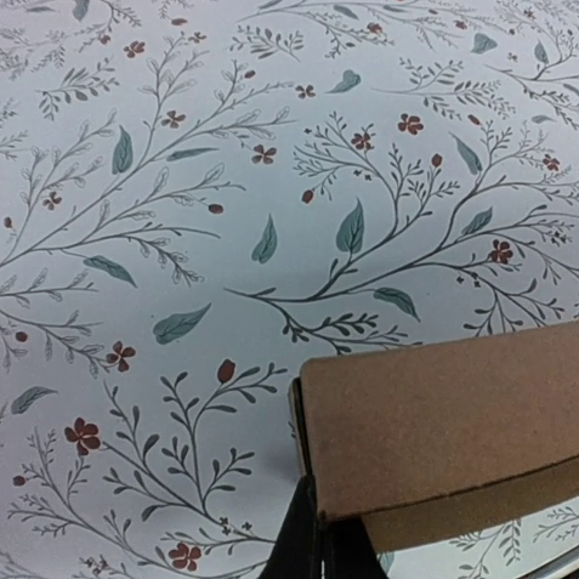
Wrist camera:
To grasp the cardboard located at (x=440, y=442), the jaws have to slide right.
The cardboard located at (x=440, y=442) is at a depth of 3.2in.
